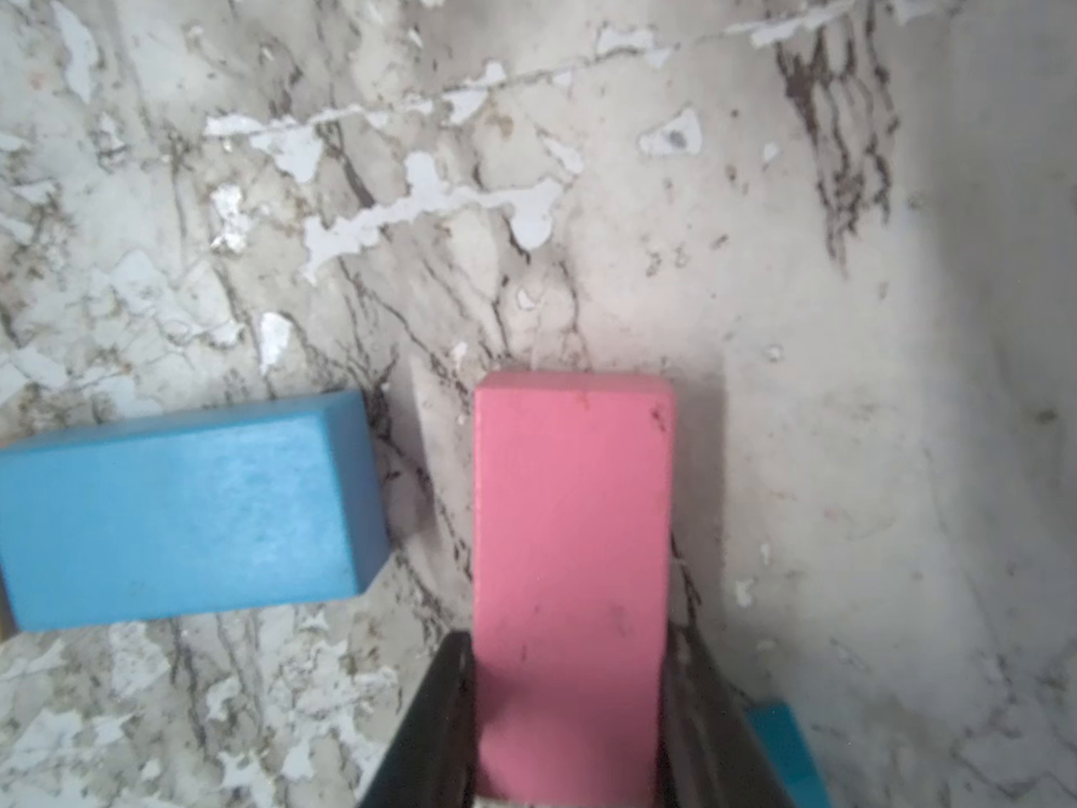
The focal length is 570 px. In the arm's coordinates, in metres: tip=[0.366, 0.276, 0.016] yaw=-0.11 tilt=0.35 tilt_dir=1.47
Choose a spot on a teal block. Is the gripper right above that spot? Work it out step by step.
Teal block: at (786, 747)
Where the gripper would land: (558, 669)
Error right in the picture: about 0.039 m
Error up in the picture: about -0.013 m
Picture right, in the arm's axes = (cos(yaw), sin(yaw)) = (cos(-0.11), sin(-0.11)) = (0.994, -0.110)
Picture up, in the arm's axes = (-sin(yaw), cos(yaw)) = (0.110, 0.994)
Move = error right * picture right + error up * picture up = 0.039 * (0.994, -0.110) + (-0.013) * (0.110, 0.994) = (0.037, -0.017) m
Goal = tip + move = (0.366, 0.276) + (0.037, -0.017) = (0.403, 0.259) m
Distance to move = sqrt(0.037^2 + (-0.017)^2) = 0.041 m
Lined up (within 0.02 m)? 0.041 >= 0.02, so no
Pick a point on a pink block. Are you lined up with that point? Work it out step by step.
Pink block: at (569, 587)
Where the gripper would land: (558, 669)
Error right in the picture: about 0.002 m
Error up in the picture: about 0.019 m
Picture right, in the arm's axes = (cos(yaw), sin(yaw)) = (cos(-0.11), sin(-0.11)) = (0.994, -0.110)
Picture up, in the arm's axes = (-sin(yaw), cos(yaw)) = (0.110, 0.994)
Move = error right * picture right + error up * picture up = 0.002 * (0.994, -0.110) + 0.019 * (0.110, 0.994) = (0.004, 0.019) m
Goal = tip + move = (0.366, 0.276) + (0.004, 0.019) = (0.370, 0.295) m
Distance to move = sqrt(0.004^2 + 0.019^2) = 0.019 m
Lined up (within 0.02 m)? 0.019 < 0.02, so yes
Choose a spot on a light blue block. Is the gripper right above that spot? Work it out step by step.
Light blue block: at (178, 513)
Where the gripper would land: (558, 669)
Error right in the picture: about -0.058 m
Error up in the picture: about 0.026 m
Picture right, in the arm's axes = (cos(yaw), sin(yaw)) = (cos(-0.11), sin(-0.11)) = (0.994, -0.110)
Picture up, in the arm's axes = (-sin(yaw), cos(yaw)) = (0.110, 0.994)
Move = error right * picture right + error up * picture up = -0.058 * (0.994, -0.110) + 0.026 * (0.110, 0.994) = (-0.055, 0.032) m
Goal = tip + move = (0.366, 0.276) + (-0.055, 0.032) = (0.311, 0.308) m
Distance to move = sqrt((-0.055)^2 + 0.032^2) = 0.064 m
Lined up (within 0.02 m)? 0.064 >= 0.02, so no
